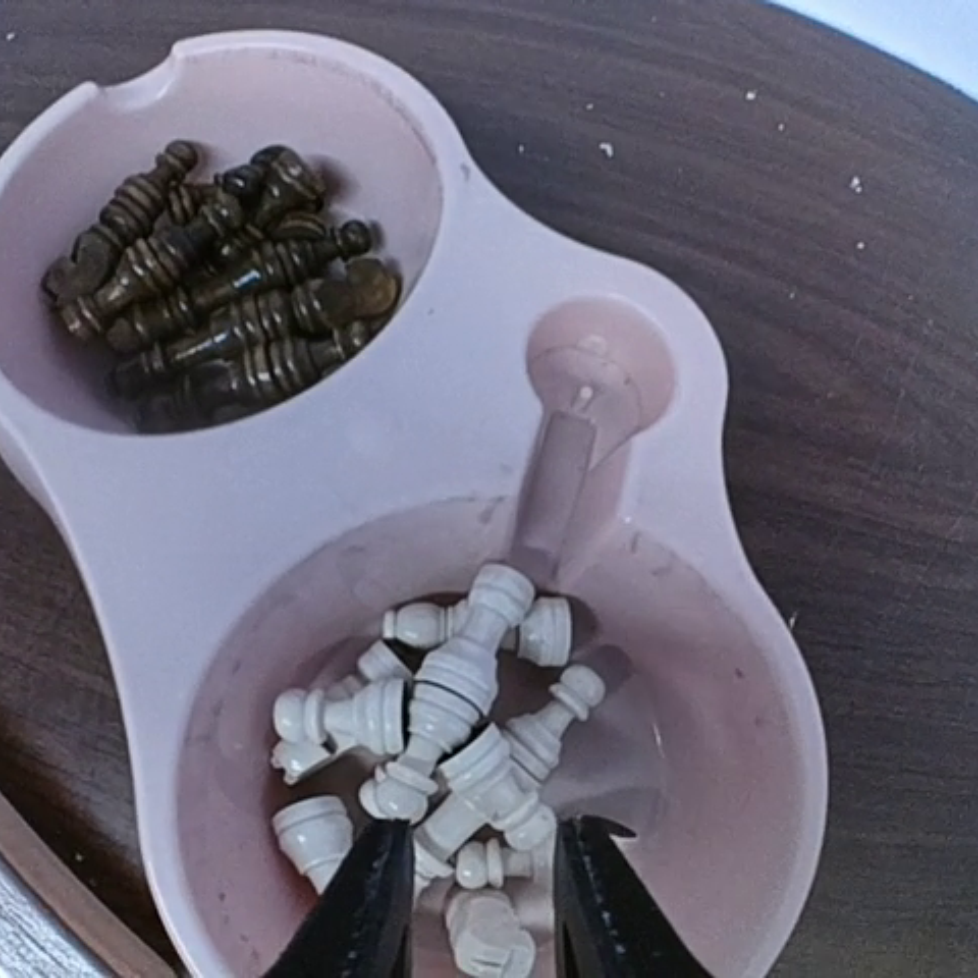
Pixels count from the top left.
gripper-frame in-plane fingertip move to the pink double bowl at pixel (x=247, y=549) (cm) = 4.4 to the left, then 2.6 up
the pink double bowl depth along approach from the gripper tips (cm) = 4.7
